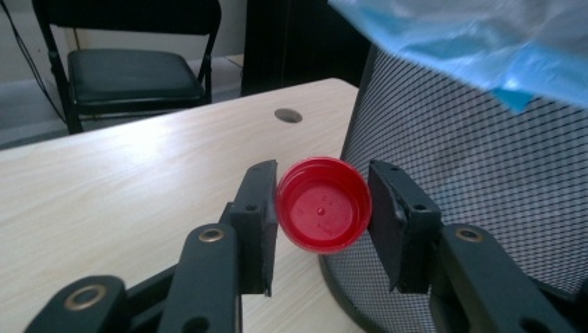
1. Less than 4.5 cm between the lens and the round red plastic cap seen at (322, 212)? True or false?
false
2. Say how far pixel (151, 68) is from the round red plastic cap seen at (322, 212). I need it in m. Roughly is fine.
approximately 1.17 m
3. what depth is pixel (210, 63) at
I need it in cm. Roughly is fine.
approximately 106 cm
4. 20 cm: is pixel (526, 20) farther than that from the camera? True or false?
false
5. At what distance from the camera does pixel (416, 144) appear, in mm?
approximately 165 mm
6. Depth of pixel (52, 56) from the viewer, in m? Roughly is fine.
approximately 0.81 m
